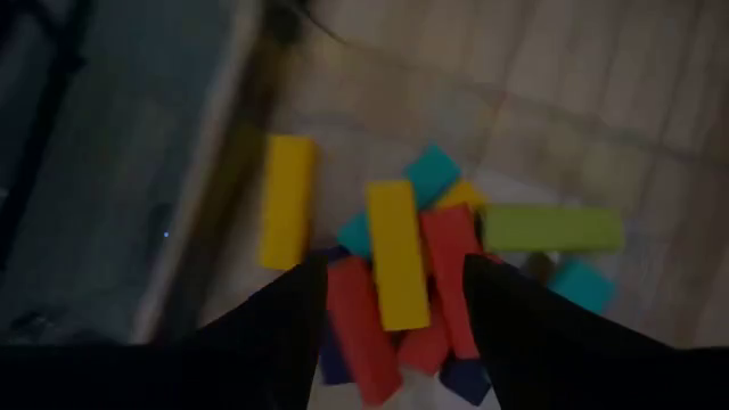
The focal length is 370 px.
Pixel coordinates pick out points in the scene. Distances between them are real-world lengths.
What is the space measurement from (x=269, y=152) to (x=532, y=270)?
6.34 inches

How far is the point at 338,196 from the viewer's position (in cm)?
21.8

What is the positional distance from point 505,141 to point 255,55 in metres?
0.15

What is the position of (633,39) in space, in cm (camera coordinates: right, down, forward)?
(15.1, -9.6, 20.6)

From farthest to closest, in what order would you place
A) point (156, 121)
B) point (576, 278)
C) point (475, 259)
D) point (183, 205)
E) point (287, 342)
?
point (156, 121), point (183, 205), point (576, 278), point (475, 259), point (287, 342)

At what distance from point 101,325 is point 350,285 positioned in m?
0.16

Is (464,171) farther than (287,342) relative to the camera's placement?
Yes

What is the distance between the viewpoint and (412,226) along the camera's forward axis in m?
0.18

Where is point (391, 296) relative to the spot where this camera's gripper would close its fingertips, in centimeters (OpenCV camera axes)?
(0.1, 2.4, 7.0)

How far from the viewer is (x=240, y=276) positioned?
222mm

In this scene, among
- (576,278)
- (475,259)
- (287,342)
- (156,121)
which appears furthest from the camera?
(156,121)

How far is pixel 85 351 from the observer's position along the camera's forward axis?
0.115ft

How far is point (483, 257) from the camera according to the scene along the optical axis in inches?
3.98

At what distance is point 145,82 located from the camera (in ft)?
0.74

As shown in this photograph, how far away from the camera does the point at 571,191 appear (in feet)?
0.68

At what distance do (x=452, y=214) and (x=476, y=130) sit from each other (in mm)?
62

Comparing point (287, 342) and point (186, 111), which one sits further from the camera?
point (186, 111)

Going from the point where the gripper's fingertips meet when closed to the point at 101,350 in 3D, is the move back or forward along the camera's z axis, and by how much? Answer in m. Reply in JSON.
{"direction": "back", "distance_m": 0.074}

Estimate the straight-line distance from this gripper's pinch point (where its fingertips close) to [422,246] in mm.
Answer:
79

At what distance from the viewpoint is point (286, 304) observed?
72 mm

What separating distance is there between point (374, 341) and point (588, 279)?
0.352 feet

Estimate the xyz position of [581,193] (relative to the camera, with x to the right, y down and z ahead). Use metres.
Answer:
(0.120, -0.009, 0.206)

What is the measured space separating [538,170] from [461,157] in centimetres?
4.3

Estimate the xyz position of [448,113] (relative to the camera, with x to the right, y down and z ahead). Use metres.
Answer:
(0.047, -0.055, 0.214)

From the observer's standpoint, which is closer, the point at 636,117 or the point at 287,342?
the point at 287,342

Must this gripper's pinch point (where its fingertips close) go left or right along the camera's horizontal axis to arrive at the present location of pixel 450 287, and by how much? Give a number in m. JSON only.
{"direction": "right", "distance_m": 0.030}

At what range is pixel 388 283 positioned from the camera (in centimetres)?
18.0
